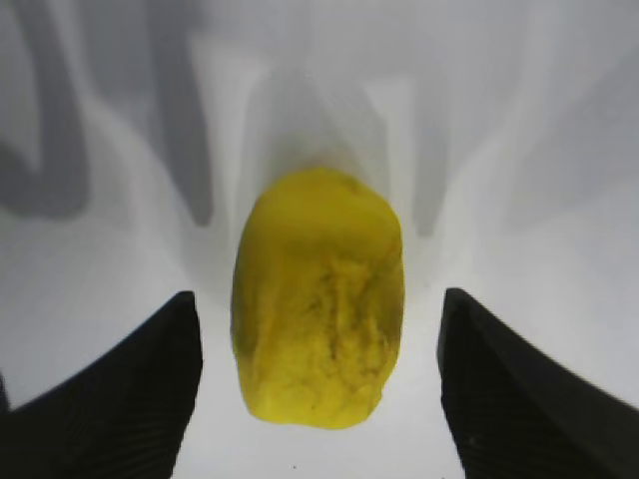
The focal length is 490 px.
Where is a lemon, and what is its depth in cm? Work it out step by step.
Position in the image: (318, 299)
Edges: (305, 424), (330, 170)
Span in the image = sqrt((330 - 305)^2 + (424 - 170)^2) = 255 px
True span: about 6.4 cm
Distance = focal length * true span / span in the image = 490 * 6.4 / 255 = 12.3 cm
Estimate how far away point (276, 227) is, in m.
0.117
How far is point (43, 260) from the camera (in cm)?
16.2
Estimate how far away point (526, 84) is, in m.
0.131
